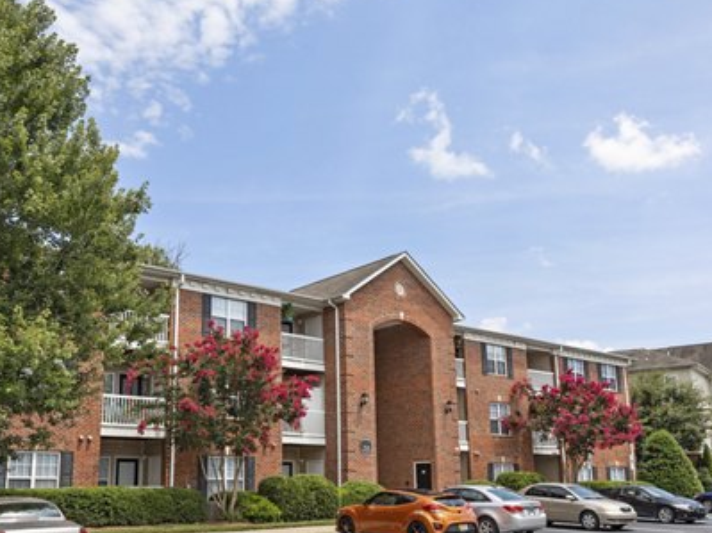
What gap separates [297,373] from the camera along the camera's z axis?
102 ft

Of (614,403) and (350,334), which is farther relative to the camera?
(614,403)

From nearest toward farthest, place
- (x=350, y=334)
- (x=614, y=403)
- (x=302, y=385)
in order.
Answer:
(x=302, y=385) < (x=350, y=334) < (x=614, y=403)

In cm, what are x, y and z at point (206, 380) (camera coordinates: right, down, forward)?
(-434, 331, 2258)

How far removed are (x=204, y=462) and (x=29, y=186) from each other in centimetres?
1262

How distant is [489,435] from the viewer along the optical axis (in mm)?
36526

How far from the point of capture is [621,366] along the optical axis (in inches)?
1826

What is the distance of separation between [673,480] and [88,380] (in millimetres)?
31570

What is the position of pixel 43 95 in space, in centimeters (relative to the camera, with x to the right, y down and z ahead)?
(-662, -364, 1632)

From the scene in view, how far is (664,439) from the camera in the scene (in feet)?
134

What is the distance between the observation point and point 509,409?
125 feet

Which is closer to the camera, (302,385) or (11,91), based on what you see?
(11,91)

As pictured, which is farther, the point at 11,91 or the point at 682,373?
the point at 682,373

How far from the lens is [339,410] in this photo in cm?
2966

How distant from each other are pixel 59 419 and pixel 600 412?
25.9m

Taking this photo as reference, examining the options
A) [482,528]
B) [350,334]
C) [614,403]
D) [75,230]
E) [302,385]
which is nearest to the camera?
[75,230]

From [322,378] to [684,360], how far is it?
4292 cm

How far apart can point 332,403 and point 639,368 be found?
41.7m

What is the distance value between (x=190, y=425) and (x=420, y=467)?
13.4 metres

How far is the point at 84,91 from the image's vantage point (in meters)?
17.9

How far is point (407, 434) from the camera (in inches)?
1320

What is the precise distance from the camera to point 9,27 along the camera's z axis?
17.3 m

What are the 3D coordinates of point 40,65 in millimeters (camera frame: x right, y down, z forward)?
(-7165, -4582, 17459)
